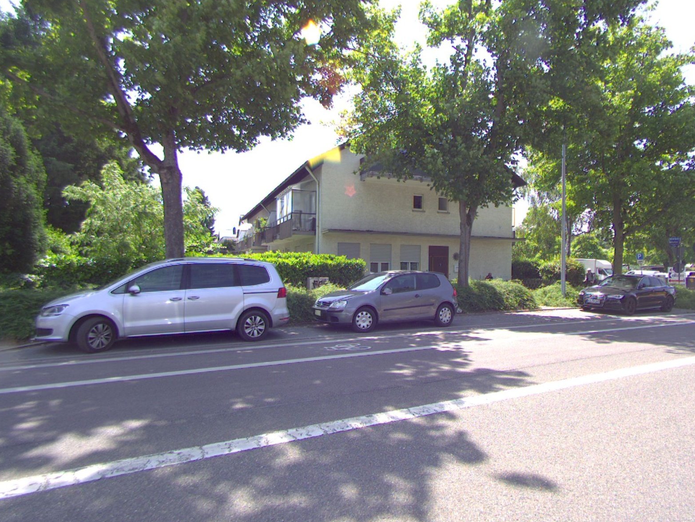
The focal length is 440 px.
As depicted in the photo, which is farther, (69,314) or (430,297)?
(430,297)

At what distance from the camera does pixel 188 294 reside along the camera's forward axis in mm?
8697

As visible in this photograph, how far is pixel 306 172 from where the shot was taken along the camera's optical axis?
2468 cm

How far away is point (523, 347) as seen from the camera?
790 cm

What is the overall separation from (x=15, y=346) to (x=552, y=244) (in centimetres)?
5161

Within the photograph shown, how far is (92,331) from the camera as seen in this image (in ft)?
26.4

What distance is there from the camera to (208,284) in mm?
9011

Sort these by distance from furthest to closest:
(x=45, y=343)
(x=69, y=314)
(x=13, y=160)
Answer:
(x=13, y=160), (x=45, y=343), (x=69, y=314)

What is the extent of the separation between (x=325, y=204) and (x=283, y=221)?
9.59ft

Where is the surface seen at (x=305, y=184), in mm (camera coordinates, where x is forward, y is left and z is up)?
(24813, 2352, 4146)

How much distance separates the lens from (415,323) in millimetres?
11984

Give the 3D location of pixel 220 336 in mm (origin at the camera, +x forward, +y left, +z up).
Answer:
(9482, 2723, -1558)

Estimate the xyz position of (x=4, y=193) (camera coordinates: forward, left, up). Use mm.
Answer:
(12787, 9754, 1843)

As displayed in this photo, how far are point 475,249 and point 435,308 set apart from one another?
14.8 m

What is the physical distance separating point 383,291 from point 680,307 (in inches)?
593

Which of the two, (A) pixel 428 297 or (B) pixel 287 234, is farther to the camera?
(B) pixel 287 234

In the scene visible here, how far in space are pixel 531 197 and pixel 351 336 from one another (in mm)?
25910

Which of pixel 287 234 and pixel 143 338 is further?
pixel 287 234

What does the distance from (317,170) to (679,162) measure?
19144 mm

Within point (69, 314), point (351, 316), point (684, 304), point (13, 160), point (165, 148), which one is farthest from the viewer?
point (684, 304)

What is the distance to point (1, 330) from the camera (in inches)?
353

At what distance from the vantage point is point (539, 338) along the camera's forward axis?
9172mm

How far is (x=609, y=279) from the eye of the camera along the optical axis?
18.2 metres
